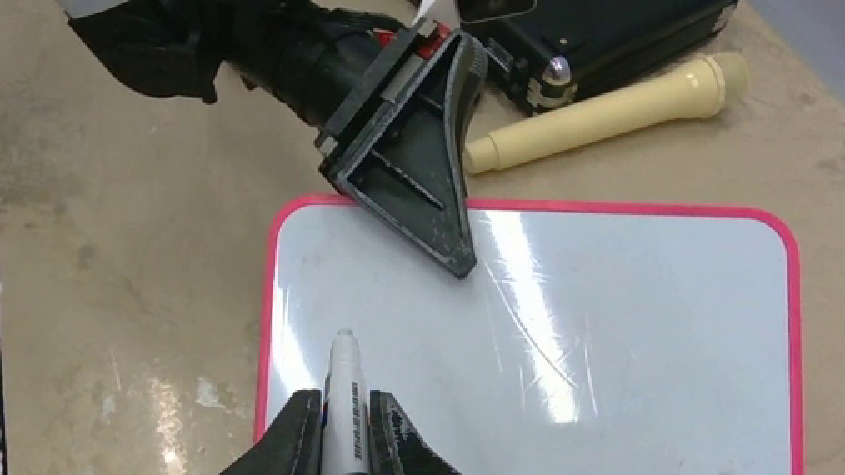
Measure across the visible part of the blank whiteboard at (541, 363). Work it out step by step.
Real size ≈ 25.4 cm
Endpoints: (260, 355), (798, 372)
Apparent size = √((798 − 260)² + (372 − 355)²) = 538 px
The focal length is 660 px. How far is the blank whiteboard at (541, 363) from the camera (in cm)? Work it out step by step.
Distance from the camera = focal length × real size ÷ apparent size = 660 × 25.4 ÷ 538 = 31.2 cm
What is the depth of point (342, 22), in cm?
35.0
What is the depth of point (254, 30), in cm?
34.6
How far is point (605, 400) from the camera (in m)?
0.307
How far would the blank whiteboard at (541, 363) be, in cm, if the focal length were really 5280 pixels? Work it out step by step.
Distance from the camera = focal length × real size ÷ apparent size = 5280 × 25.4 ÷ 538 = 249.3 cm
